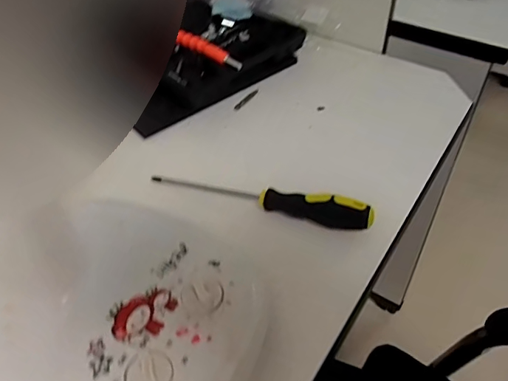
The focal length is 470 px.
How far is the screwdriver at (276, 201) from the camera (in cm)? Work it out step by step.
Opposite edges: (151, 180), (374, 212)
Real size across the view ≈ 22.0 cm
Apparent size = √((374 − 151)² + (212 − 180)²) = 225 px
Distance = focal length × real size / apparent size = 470 × 22.0 / 225 = 46.0 cm
